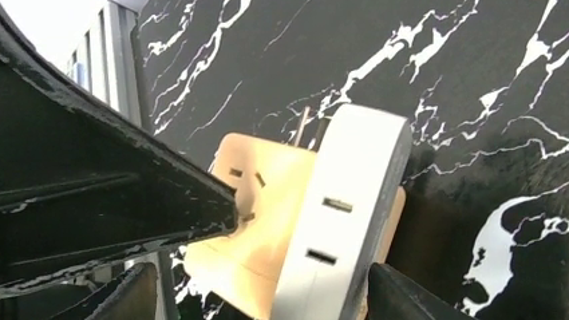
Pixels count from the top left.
To bring the tool in line with the white adapter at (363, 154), nudge it right.
The white adapter lies ahead of the gripper tips, along the gripper axis, by 14mm.
